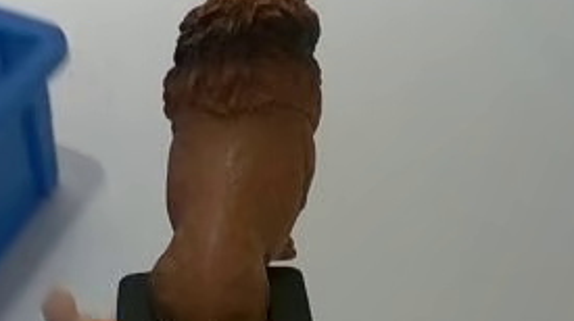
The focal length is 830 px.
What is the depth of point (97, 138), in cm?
37.1
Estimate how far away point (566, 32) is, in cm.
43.0
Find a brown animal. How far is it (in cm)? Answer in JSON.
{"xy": [245, 76], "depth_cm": 16.6}
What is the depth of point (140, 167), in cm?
35.6
